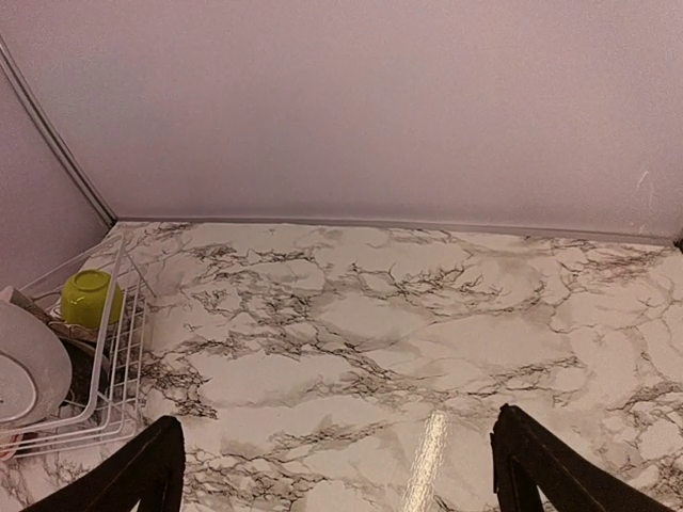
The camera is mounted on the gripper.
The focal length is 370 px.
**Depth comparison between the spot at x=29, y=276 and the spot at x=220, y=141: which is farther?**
The spot at x=29, y=276

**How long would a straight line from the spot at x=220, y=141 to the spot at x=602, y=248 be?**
573 mm

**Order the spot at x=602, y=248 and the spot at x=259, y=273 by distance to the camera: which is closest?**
The spot at x=602, y=248

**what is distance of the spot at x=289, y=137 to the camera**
494 mm

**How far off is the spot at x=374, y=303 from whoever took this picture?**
442 mm

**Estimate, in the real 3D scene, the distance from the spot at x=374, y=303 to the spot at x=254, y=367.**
165 mm

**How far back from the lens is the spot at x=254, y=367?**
424 mm

